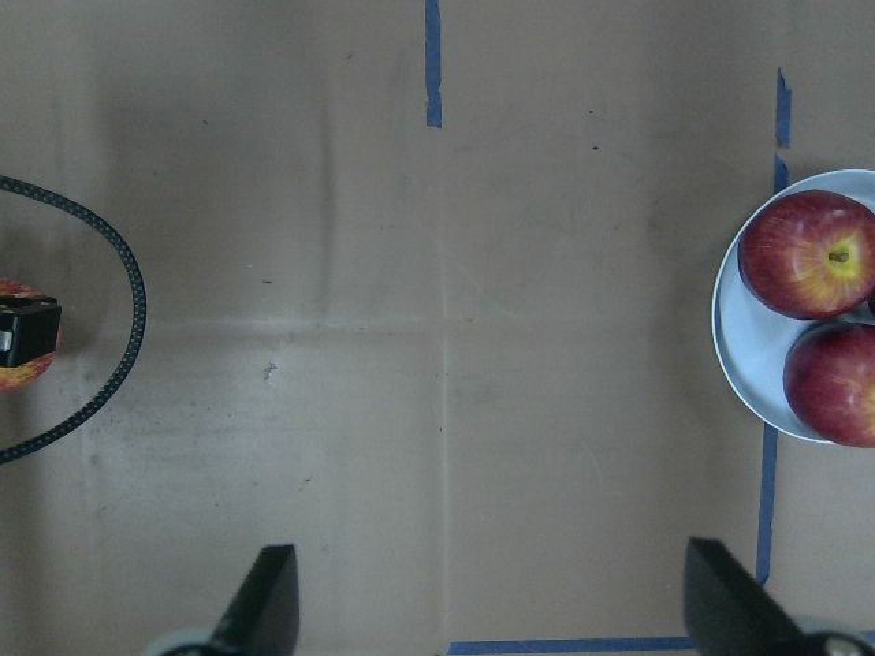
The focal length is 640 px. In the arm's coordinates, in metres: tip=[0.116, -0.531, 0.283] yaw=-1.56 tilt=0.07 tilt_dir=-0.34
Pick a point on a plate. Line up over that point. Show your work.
Plate: pixel (755, 338)
Going straight down, the gripper lands at: (452, 397)
Gap right in the image ≈ 0.206 m
Gap up in the image ≈ 0.036 m
Image right, in the arm's axes = (cos(yaw), sin(yaw)) = (cos(-1.56), sin(-1.56)) = (0.011, -1.000)
Image up, in the arm's axes = (-sin(yaw), cos(yaw)) = (1.000, 0.011)
Move = gap right × image right + gap up × image up = 0.206 × (0.011, -1.000) + 0.036 × (1.000, 0.011) = (0.038, -0.206) m
Target = tip + move = (0.116, -0.531) + (0.038, -0.206) = (0.154, -0.737) m
Distance to move = √(0.038² + (-0.206)²) = 0.209 m
Lined up to begin with (within 0.02 m)? 0.209 ≥ 0.02, so no
